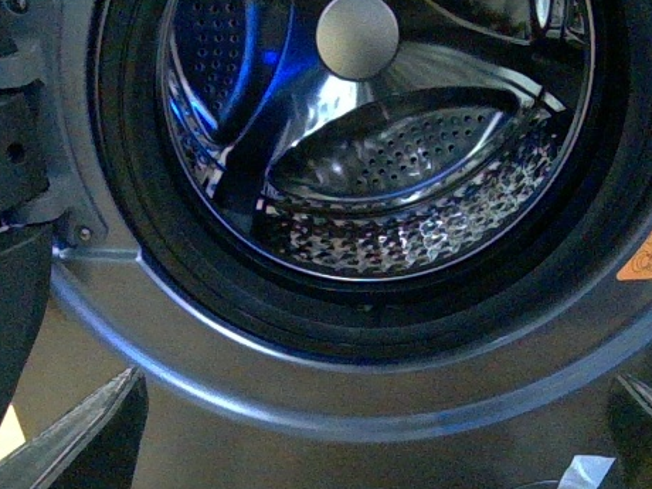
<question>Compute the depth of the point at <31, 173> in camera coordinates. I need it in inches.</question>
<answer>13.7</answer>
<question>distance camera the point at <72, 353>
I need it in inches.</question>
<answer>18.1</answer>
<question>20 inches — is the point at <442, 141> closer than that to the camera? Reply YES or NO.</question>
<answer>NO.</answer>
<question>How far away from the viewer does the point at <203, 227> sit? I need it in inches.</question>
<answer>18.3</answer>
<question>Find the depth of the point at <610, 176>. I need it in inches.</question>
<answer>15.7</answer>
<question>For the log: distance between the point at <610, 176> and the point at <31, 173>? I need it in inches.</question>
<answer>15.0</answer>
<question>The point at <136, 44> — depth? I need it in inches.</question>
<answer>13.8</answer>
